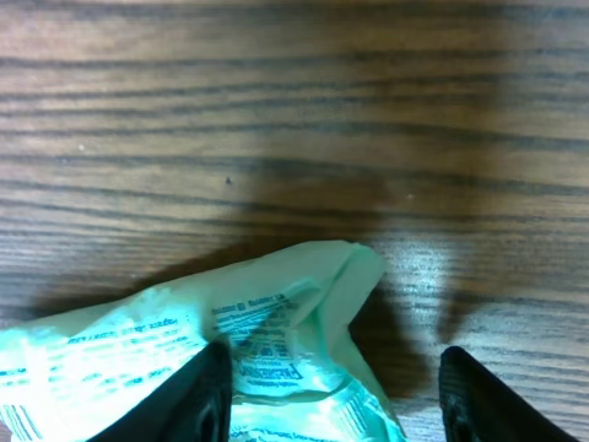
Operator: Would you need to subtract from the barcode at (12, 413)'s x-coordinate to reach the centre's x?
Robot: no
Operator: Drag the green packet at (61, 370) horizontally toward the nearest side edge of the frame. Which of its sides is at the back, left or right?
Robot: right
Operator: Of two statements, 'the barcode at (12, 413) is left of the centre' and 'the barcode at (12, 413) is right of the centre', which is true, the first or the second?
Robot: the first
